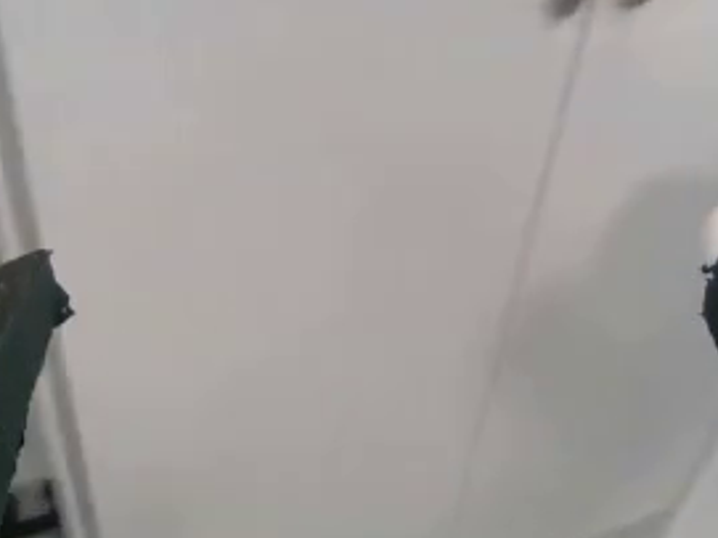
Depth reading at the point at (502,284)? about 46.8 cm
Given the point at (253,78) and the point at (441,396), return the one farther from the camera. the point at (441,396)
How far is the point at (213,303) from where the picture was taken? about 38.2 cm
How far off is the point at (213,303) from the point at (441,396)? about 17.7 cm
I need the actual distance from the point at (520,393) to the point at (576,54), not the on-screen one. about 23.2 cm
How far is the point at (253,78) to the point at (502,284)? about 19.9 cm
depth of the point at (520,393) about 55.0 cm
